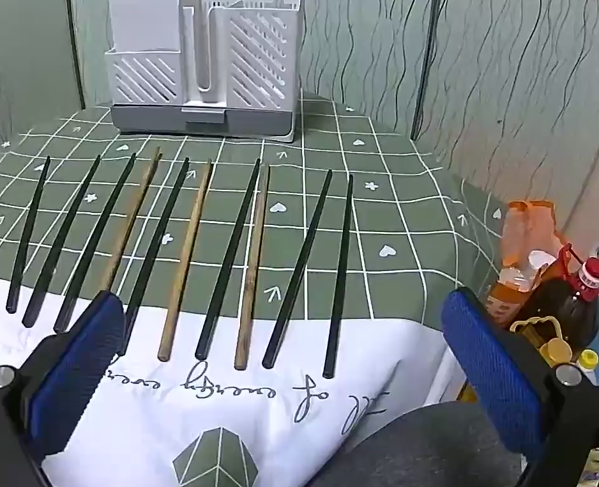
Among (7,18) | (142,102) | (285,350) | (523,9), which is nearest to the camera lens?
(285,350)

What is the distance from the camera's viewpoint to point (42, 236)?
0.314 metres

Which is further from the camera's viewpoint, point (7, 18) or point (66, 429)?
point (7, 18)

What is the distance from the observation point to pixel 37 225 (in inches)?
12.79

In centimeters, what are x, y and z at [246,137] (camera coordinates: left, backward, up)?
(6.4, -46.4, 12.8)

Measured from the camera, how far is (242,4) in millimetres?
415

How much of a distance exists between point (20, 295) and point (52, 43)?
0.853 meters

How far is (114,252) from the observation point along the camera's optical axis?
12.14 inches

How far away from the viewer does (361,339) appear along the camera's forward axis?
0.892ft

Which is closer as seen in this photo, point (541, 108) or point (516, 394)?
point (516, 394)

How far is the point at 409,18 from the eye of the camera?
62.5 centimetres

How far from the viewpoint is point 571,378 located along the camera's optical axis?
2.75 inches

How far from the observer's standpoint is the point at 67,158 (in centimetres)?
41.2

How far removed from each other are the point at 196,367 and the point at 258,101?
0.310m

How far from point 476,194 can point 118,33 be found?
48.5cm

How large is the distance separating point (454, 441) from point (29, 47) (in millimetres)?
1071

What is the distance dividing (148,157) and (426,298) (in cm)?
33.0

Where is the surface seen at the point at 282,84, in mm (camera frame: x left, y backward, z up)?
(18, -417, 179)

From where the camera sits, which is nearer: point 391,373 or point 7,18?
point 391,373

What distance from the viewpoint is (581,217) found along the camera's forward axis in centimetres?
73.0

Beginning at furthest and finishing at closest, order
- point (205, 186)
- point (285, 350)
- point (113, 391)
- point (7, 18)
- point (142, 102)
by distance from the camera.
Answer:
point (7, 18), point (142, 102), point (205, 186), point (285, 350), point (113, 391)

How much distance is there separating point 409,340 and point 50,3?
1.055m

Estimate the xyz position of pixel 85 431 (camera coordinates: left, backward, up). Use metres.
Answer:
(0.128, -0.196, -0.121)
